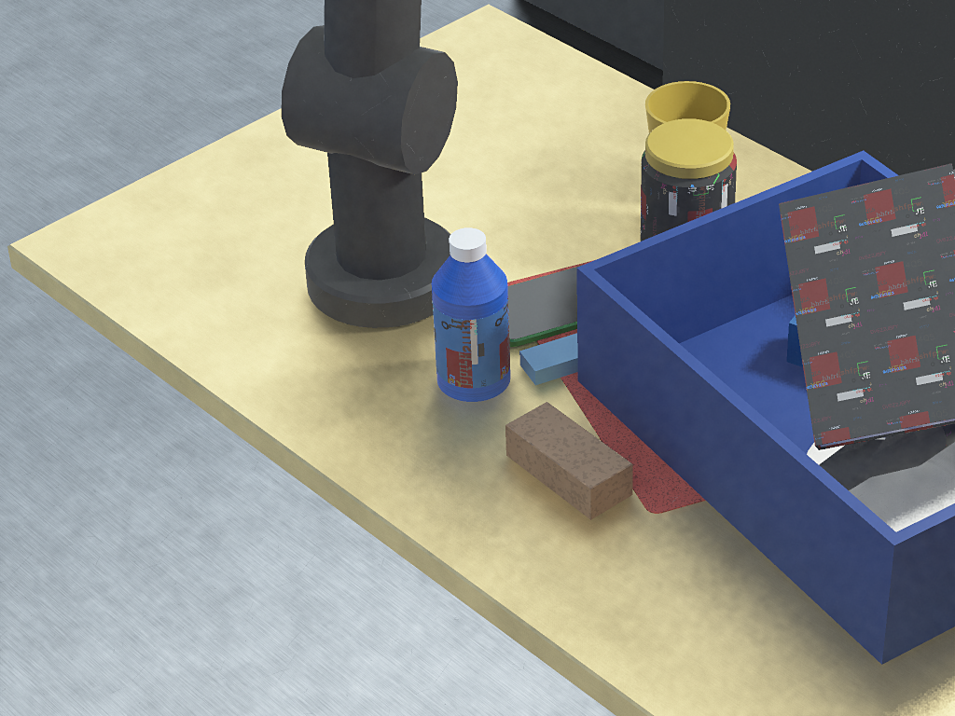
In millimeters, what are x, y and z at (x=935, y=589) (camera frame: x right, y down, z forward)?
(335, 169, 1725)

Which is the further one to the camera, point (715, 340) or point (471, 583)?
point (715, 340)

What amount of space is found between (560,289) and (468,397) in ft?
0.54

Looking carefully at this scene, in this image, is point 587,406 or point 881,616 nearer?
point 881,616

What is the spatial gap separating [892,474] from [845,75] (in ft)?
2.58

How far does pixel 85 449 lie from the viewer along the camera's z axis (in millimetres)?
3414

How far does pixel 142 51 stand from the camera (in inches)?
168.25

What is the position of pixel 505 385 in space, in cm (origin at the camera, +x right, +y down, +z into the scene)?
(2.3, 2.3, 200.2)

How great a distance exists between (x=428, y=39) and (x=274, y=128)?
219 mm

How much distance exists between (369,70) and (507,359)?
0.879 feet

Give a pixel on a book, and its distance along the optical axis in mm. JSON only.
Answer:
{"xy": [876, 305], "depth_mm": 1825}

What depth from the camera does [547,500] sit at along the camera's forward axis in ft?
6.21

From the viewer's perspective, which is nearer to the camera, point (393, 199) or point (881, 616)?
point (881, 616)

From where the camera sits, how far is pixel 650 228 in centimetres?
211.4

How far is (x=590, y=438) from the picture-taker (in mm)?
1899

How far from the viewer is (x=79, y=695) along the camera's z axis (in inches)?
119.51

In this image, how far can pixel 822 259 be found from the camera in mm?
1852

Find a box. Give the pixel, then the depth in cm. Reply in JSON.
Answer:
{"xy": [569, 460], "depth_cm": 187.9}

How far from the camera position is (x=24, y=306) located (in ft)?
12.10
